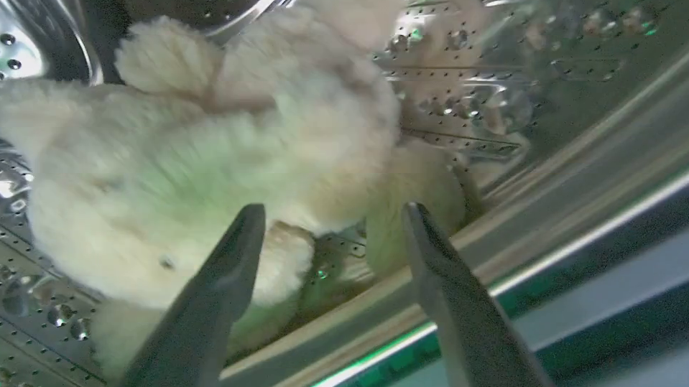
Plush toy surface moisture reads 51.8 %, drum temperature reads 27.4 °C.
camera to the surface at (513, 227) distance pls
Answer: 123 millimetres
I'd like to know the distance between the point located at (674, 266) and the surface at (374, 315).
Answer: 92 millimetres
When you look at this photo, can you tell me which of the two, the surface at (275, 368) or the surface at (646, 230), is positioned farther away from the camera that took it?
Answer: The surface at (275, 368)
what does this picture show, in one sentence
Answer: A wrist-camera view of an open gripper over a pale plush toy inside a perforated metal drum.
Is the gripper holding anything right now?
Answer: No, the fingers are open and nothing appears to be gripped between them.
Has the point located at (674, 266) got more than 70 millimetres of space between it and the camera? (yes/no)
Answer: Yes
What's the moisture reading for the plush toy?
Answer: 51.8 %
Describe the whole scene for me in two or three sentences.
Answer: A fluffy, whitish plush toy is lying inside a shiny perforated metal drum, like a washing machine's. Two dark gripper fingers reach in from the bottom of the frame. A smooth metal rim runs diagonally across the lower right.
